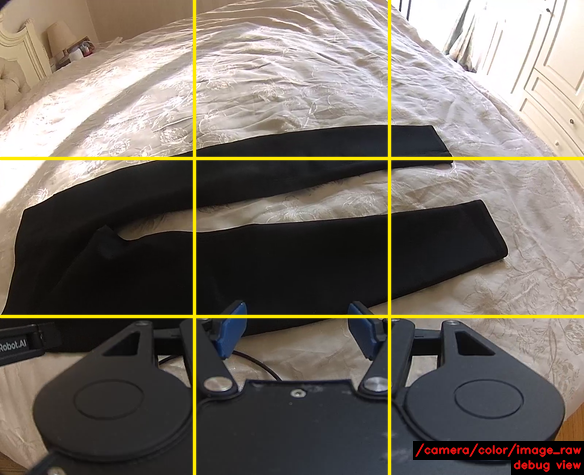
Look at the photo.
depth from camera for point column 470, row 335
~7.4 cm
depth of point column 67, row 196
~34.8 cm
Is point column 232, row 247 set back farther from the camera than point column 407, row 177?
nope
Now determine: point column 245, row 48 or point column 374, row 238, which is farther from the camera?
point column 245, row 48
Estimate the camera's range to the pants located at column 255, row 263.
~29.5 cm
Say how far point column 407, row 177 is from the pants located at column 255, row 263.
~23.6 cm
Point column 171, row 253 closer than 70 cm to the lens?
yep
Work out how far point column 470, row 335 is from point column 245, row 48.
~85.7 cm
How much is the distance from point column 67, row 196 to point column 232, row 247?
~35.1 cm
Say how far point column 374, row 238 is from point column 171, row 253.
~24.1 cm
